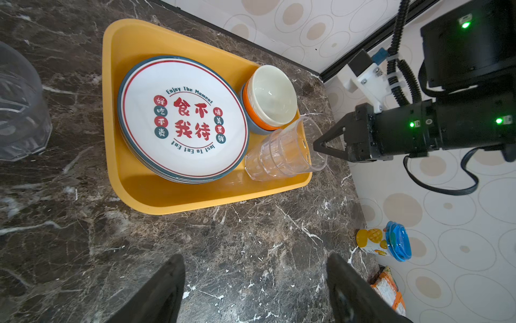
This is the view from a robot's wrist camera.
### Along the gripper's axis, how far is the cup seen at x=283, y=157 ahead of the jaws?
7.8 in

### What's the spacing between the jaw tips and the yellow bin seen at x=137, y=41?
12.4 in

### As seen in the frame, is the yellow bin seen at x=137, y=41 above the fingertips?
Yes

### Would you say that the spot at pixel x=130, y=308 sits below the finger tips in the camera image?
Yes

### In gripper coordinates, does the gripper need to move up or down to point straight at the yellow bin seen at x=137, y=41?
Up

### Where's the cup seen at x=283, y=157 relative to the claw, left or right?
Right

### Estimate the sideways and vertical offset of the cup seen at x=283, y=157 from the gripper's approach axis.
1.9 in right / 1.4 in down

